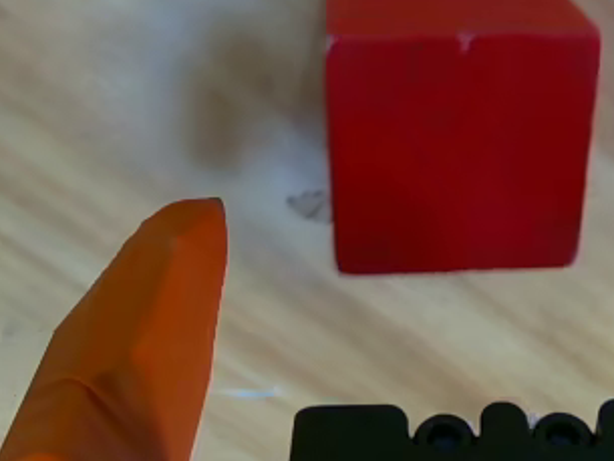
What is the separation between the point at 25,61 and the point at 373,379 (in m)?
0.10

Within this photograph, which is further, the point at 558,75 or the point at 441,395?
the point at 441,395

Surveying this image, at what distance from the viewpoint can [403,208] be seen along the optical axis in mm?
121

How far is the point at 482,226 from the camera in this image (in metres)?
0.12

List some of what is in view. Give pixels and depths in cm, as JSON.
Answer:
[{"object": "red cube", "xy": [457, 117], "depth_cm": 11.3}]

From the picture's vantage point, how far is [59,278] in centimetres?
18.0

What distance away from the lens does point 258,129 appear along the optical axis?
6.28 inches

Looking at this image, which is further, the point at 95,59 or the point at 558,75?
the point at 95,59

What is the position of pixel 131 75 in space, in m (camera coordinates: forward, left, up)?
(0.155, 0.033, 0.030)

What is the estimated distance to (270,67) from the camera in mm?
152

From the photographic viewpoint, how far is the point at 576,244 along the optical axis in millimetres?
124

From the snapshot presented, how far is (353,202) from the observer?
12.0cm

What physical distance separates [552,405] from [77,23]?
0.14m

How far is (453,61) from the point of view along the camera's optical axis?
10.9 centimetres

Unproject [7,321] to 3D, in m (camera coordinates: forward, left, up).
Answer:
(0.186, 0.066, -0.020)

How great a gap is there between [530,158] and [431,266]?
24mm

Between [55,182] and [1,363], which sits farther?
[1,363]

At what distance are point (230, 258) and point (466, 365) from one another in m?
0.06
